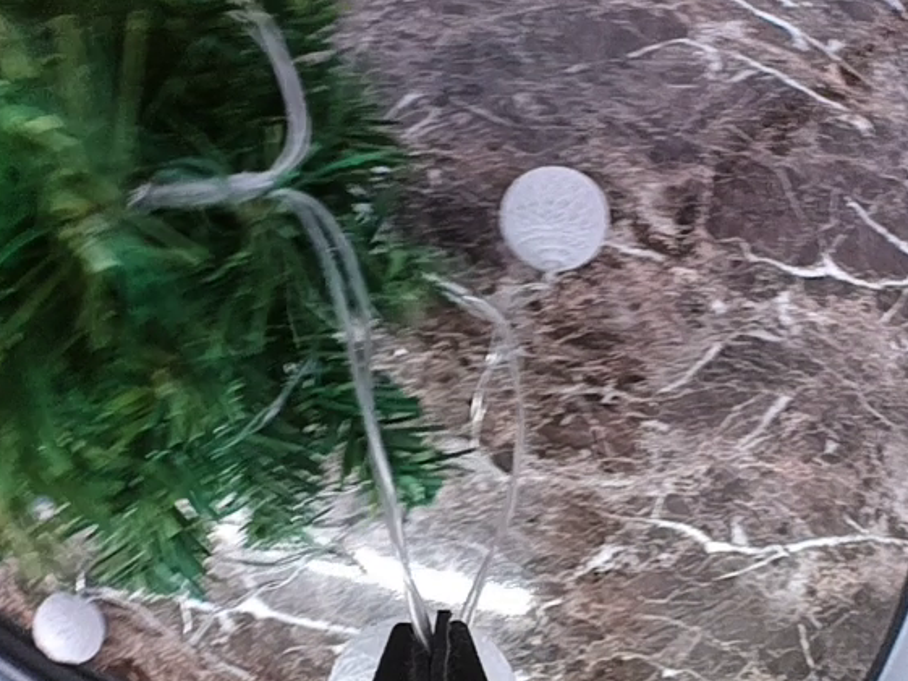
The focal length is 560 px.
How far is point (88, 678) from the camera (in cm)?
32.7
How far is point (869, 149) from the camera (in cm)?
25.0
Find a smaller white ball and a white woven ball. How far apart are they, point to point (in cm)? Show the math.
Smaller white ball: at (70, 628), depth ~ 28.8 cm
White woven ball: at (555, 215), depth ~ 27.8 cm
Offset in the image plane ~ 39.7 cm
Depth offset = 28.8 - 27.8 = 1.0 cm
Distance = sqrt(offset in the image plane**2 + depth offset**2) = sqrt(39.7**2 + 1.0**2) = 39.7 cm
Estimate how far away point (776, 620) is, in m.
0.27
